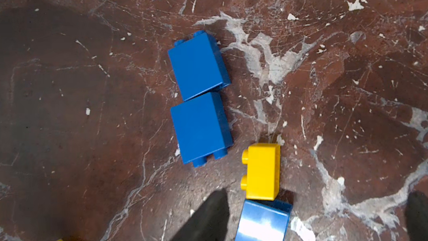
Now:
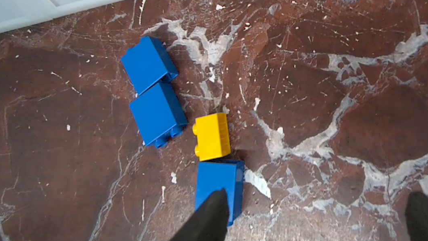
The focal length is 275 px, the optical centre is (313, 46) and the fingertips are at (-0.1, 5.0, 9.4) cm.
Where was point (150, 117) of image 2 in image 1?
[196, 131]
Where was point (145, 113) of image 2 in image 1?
[190, 125]
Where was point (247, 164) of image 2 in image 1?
[295, 209]
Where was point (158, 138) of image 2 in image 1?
[200, 157]
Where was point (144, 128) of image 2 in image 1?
[186, 142]
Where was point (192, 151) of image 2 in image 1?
[236, 180]
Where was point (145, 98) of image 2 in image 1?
[193, 106]
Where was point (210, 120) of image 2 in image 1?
[266, 152]
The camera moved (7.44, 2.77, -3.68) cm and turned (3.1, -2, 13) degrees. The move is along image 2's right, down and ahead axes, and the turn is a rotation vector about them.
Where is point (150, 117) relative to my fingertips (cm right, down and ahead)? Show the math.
Match in image 1: (196, 131)
Lens distortion: small
With the camera's turn undone = (196, 131) rotated by (-3.1, 2, -13) degrees = (229, 170)
Shift in x = 229 - 150 = 79 px
Pixels from centre = 229 - 313 = -84 px
Depth = (focal length * move right - pixels from centre * move ahead) / shift = (275 * 7.44 - (-84) * (-3.68)) / 79 = (2046 - 309.12) / 79 = 1736.88 / 79 = 22.0 cm
Right of the camera ≈ -13.1 cm
Down from the camera ≈ 5.3 cm
From the fingertips = (right, down, depth) - fingertips = (-13.1, 5.3, 22.0) - (-0.1, 5.0, 9.4) = (-13.0, 0.3, 12.6) cm
Between the fingers? no
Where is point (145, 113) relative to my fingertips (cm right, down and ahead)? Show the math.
Match in image 1: (190, 125)
Lens distortion: small
With the camera's turn undone = (190, 125) rotated by (-3.1, 2, -13) degrees = (222, 165)
Shift in x = 222 - 145 = 77 px
Pixels from centre = 222 - 313 = -91 px
Depth = (focal length * move right - pixels from centre * move ahead) / shift = (275 * 7.44 - (-91) * (-3.68)) / 77 = (2046 - 334.88) / 77 = 1711.12 / 77 = 22.2 cm
Right of the camera ≈ -13.5 cm
Down from the camera ≈ 5.1 cm
From the fingertips = (right, down, depth) - fingertips = (-13.5, 5.1, 22.2) - (-0.1, 5.0, 9.4) = (-13.4, 0.1, 12.8) cm
Between the fingers? no
